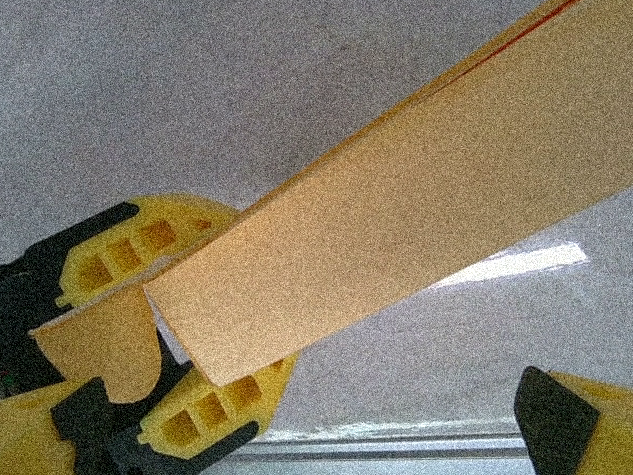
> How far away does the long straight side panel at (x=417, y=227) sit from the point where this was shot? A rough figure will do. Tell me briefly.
0.10 m or so.
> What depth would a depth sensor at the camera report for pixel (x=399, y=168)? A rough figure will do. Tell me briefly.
Around 0.09 m.
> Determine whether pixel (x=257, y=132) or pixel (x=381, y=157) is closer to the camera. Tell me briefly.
Pixel (x=381, y=157) is the nearer one.
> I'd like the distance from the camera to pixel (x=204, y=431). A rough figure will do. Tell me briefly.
I'd say 0.14 m.
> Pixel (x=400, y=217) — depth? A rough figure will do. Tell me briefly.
I'd estimate 0.09 m.
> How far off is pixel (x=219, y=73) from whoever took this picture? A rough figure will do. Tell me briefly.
That's 0.26 m.
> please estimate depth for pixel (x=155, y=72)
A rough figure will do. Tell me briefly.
I'd say 0.27 m.
